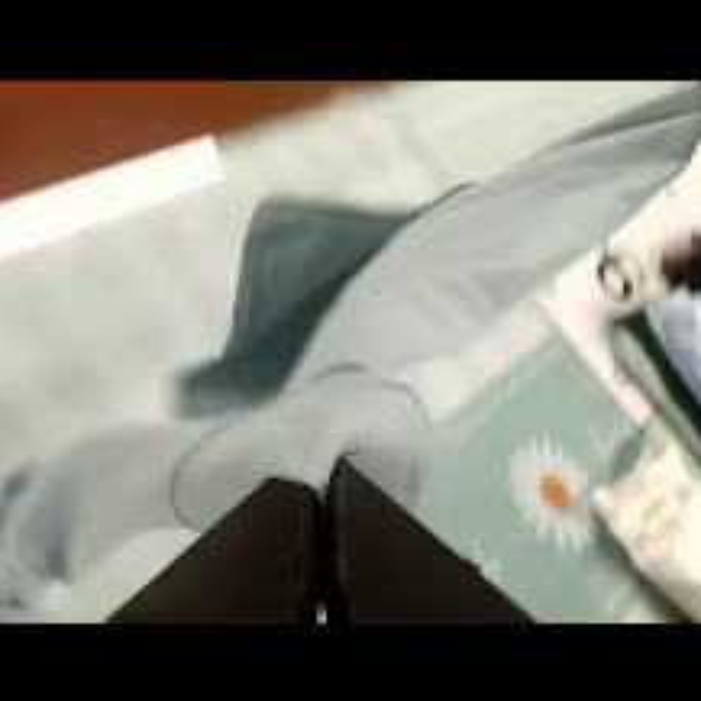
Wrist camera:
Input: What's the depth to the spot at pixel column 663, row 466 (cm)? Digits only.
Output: 88.9
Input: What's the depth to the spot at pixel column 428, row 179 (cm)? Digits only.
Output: 97.0
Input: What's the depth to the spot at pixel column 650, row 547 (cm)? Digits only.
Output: 83.1
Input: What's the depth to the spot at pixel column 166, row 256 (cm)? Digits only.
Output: 73.3
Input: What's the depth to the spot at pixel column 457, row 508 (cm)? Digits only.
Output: 77.2
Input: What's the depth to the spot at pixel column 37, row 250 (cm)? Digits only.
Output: 67.2
